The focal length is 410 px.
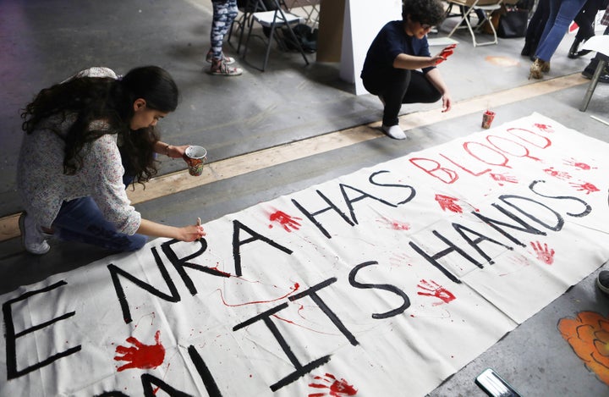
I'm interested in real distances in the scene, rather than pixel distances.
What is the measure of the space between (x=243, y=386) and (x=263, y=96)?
2.42 metres

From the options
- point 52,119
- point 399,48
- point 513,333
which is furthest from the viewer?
point 399,48

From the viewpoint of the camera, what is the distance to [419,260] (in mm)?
1932

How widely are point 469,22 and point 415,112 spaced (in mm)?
2536

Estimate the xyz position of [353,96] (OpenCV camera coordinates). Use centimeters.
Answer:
(42, -87, 347)

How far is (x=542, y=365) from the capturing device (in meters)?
1.54

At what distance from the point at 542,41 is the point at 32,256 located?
4.64 m

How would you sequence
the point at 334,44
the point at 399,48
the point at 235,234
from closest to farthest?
1. the point at 235,234
2. the point at 399,48
3. the point at 334,44

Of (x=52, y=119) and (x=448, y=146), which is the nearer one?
(x=52, y=119)

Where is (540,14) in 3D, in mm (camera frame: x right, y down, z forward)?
(2617, -2031, 4531)

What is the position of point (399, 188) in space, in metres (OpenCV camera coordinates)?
(0.56, -0.06, 2.39)

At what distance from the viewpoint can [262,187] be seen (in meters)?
2.34

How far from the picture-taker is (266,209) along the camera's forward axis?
2.15 m

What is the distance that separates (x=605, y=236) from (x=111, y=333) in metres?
2.41

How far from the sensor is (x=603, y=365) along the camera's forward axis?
5.13 ft

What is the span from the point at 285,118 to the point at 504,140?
1.61 metres

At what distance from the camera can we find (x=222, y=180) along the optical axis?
2.37 metres

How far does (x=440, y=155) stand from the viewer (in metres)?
2.73

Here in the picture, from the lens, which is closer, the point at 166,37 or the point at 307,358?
the point at 307,358

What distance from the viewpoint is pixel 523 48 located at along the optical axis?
185 inches

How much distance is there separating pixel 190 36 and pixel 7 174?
2663mm

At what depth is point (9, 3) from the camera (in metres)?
4.81

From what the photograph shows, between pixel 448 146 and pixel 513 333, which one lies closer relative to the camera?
pixel 513 333
